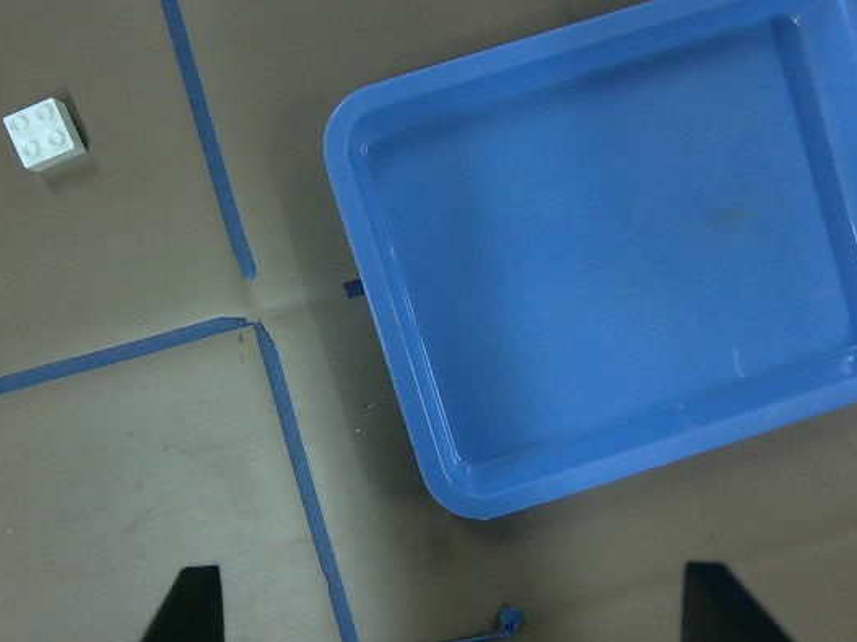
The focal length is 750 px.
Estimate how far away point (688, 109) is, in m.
0.474
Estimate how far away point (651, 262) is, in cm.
47.8
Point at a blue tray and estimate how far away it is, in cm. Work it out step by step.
Position in the image: (630, 226)
Edges: (576, 24), (706, 448)
Apparent span = sqrt((706 - 576)^2 + (448 - 24)^2) = 443 px
Physical span ≈ 26.5 cm
Depth = focal length * physical span / apparent span = 750 * 26.5 / 443 = 44.9 cm
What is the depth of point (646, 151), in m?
0.474
